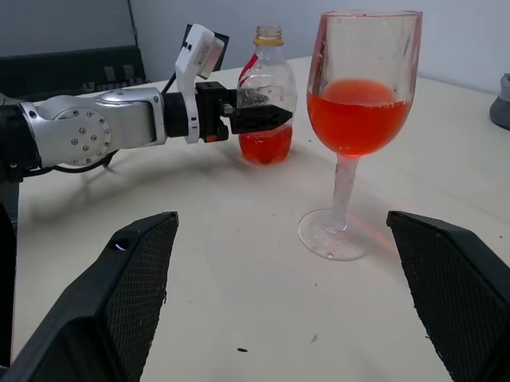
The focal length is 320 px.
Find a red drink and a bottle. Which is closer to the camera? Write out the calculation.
Red drink: pixel (356, 117), depth: about 19.2 cm
Bottle: pixel (266, 83), depth: about 34.1 cm
Compare the depths: 19.2 < 34.1
Closer: red drink
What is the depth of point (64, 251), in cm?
28.2
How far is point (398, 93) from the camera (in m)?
0.19
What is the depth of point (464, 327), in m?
0.07
